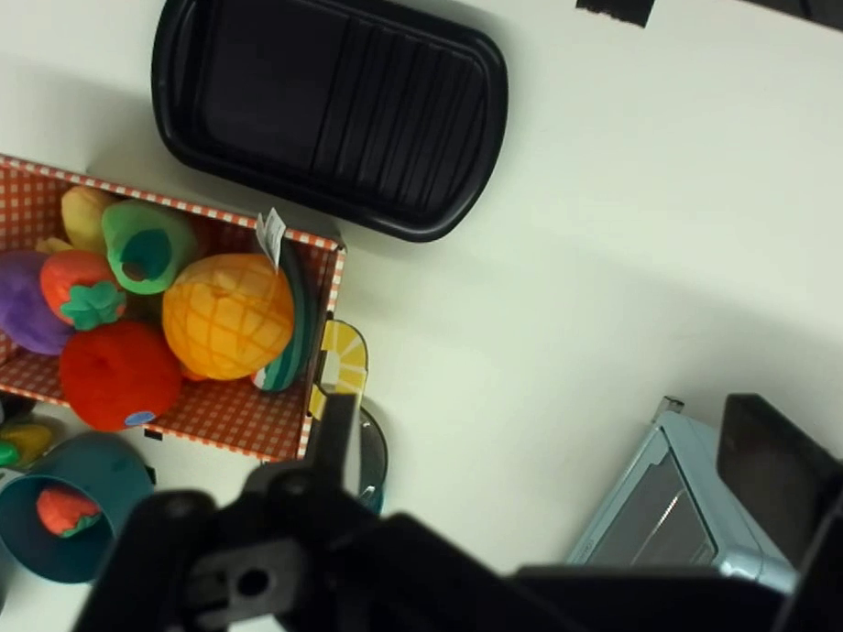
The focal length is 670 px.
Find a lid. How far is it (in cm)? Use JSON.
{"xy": [332, 99], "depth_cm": 50.3}
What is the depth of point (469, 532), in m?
0.621
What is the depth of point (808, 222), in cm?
48.8
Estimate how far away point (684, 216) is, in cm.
49.9
